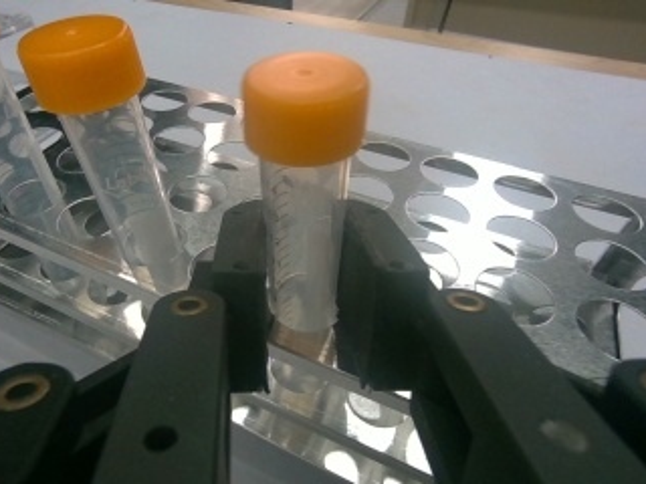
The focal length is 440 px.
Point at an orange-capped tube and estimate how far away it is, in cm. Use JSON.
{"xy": [303, 87], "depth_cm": 5.8}
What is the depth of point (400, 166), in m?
0.159
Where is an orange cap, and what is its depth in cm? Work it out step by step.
Position in the image: (79, 55)
Endpoints: (32, 81), (135, 47)
Size in the image = sqrt((135 - 32)^2 + (81 - 47)^2) = 108 px
True size ≈ 1.9 cm
Distance from the camera = focal length * true size / size in the image = 440 * 1.9 / 108 = 7.7 cm
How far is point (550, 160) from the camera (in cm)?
28.2
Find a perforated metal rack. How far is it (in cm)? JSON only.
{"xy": [558, 245], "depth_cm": 11.8}
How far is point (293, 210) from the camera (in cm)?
7.6
